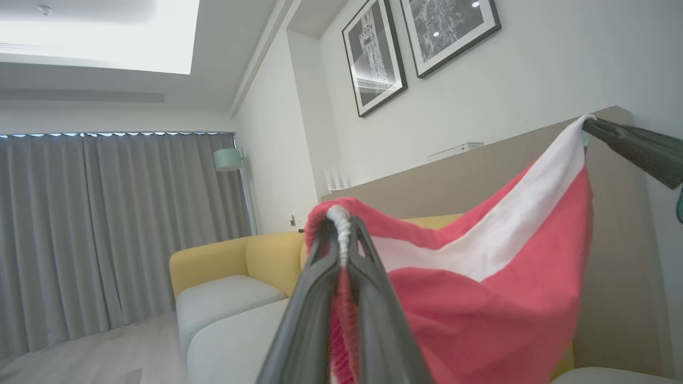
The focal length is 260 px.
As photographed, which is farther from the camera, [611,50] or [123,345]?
[123,345]

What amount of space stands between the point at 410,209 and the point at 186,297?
1692 millimetres

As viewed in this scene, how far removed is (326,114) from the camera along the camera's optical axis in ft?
6.44

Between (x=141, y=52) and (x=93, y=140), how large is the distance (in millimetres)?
1293

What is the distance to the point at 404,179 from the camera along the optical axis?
1.16 m

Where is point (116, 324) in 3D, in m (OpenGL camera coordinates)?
(-2.286, -1.217, -2.528)

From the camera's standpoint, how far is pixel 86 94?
2456 mm

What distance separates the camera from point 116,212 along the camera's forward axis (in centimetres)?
268.9

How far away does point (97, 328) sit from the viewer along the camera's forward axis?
244.3cm

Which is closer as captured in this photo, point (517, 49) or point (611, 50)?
point (611, 50)

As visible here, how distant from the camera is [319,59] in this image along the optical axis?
2008 mm

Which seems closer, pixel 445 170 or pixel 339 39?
pixel 445 170

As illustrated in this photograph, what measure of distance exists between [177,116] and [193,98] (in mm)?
367

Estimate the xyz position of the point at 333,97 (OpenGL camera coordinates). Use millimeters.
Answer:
(-66, 809, -1968)

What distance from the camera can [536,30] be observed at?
0.90 meters

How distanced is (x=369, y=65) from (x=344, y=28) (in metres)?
0.39

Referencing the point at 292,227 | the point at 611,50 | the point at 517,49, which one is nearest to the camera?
the point at 611,50

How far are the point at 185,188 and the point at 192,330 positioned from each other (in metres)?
2.32

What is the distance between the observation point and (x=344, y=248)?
0.291 ft

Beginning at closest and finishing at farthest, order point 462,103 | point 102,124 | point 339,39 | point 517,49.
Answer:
point 517,49
point 462,103
point 339,39
point 102,124

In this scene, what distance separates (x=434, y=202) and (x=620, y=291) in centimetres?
58.6

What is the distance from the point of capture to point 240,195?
342.9 centimetres

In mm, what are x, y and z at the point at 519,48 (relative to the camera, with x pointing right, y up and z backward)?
(669, 587, -952)
